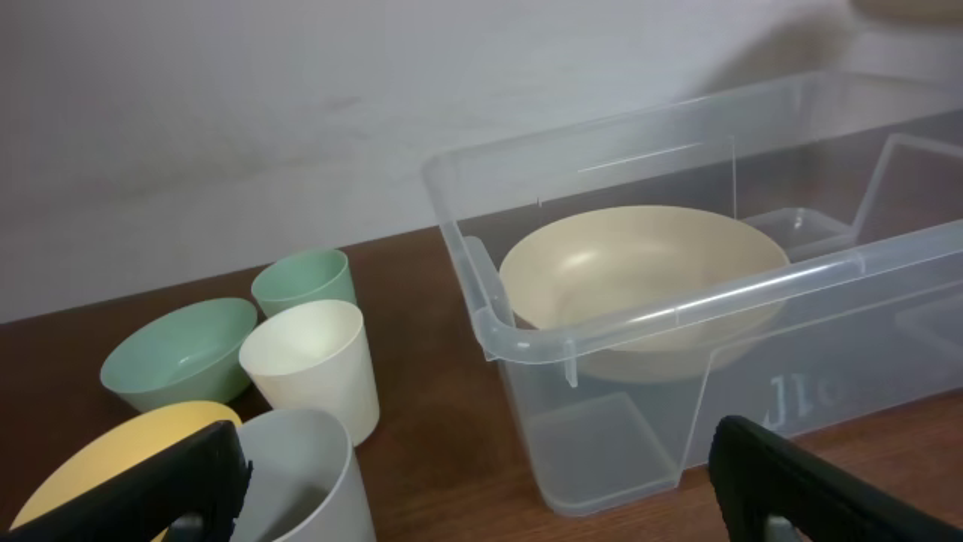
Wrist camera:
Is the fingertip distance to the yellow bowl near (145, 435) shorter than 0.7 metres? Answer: yes
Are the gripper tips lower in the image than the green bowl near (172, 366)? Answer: Yes.
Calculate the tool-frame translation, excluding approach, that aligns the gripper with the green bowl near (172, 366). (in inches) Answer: The alignment correction needed for the green bowl near (172, 366) in gripper coordinates is 11.0 inches to the left and 7.7 inches down.
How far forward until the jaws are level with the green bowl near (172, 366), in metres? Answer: Looks like 0.282 metres.
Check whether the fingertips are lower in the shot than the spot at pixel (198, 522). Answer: No.
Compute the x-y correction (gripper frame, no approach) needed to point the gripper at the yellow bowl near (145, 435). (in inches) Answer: It's 8.6 inches to the left and 6.3 inches down.
